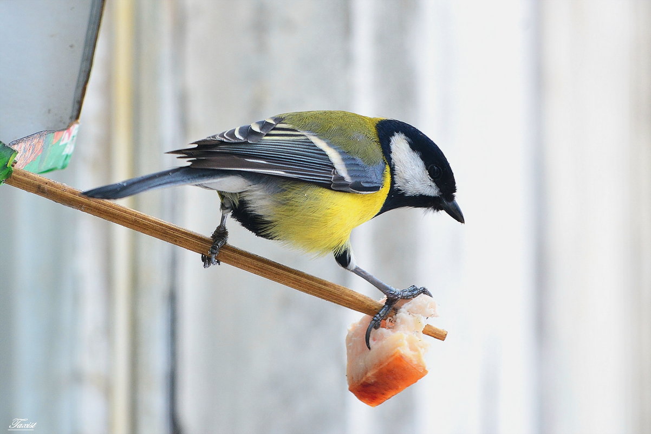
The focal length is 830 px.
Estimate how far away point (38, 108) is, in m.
0.268
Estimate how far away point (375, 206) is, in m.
0.331
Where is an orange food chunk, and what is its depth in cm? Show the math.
Position in the image: (389, 353)
Opposite edges: (356, 396), (430, 297)
Size in pixels = sqrt((430 - 356)^2 + (396 - 297)^2) = 124 px
True size: about 4.3 cm
Distance from the camera = focal length * true size / size in pixels = 830 * 4.3 / 124 = 28.8 cm
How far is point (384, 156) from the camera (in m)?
0.346
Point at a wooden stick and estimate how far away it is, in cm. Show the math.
Position in the image: (200, 243)
Opposite edges: (11, 177), (444, 334)
Size in pixels = sqrt((444 - 11)^2 + (334 - 177)^2) = 461 px
True size: about 15.1 cm
Distance from the camera = focal length * true size / size in pixels = 830 * 15.1 / 461 = 27.2 cm
